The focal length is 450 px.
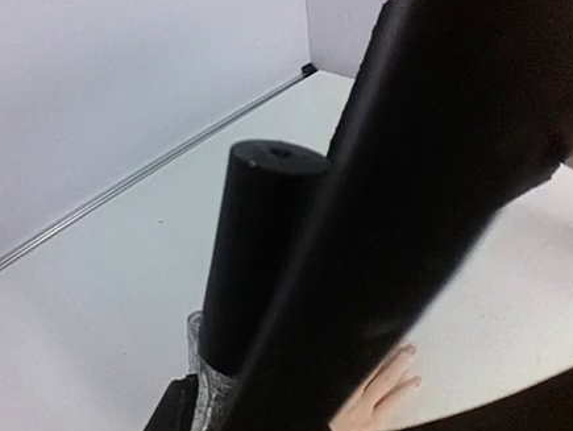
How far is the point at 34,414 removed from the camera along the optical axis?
0.359 m

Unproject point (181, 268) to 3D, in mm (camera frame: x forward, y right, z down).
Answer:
(499, -119, 61)

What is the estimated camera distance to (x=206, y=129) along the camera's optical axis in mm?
743

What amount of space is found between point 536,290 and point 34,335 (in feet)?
1.777

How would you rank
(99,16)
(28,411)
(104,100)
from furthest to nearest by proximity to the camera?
(104,100), (99,16), (28,411)

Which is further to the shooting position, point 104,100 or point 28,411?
point 104,100

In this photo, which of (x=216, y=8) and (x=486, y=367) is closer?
(x=486, y=367)

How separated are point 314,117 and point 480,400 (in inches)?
20.09

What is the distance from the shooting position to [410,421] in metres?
0.346

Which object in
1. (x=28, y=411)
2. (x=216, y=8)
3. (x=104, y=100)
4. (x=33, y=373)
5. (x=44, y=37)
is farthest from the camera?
(x=216, y=8)

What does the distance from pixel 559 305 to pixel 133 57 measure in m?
0.627

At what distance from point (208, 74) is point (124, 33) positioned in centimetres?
17.9

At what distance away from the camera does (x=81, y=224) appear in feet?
1.857

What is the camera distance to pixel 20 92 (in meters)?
0.483

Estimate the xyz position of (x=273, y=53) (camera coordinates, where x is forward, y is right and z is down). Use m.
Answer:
(0.812, -0.022, -0.306)

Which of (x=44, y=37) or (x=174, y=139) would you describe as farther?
(x=174, y=139)

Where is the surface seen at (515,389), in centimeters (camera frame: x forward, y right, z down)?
(35.0, 20.6, 15.8)

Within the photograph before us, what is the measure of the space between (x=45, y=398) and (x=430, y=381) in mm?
360

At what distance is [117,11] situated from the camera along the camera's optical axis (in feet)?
1.768

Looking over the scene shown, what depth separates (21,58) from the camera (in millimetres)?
465

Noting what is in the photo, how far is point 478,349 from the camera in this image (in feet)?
1.268

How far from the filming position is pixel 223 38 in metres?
0.705

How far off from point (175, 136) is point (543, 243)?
56.6 centimetres
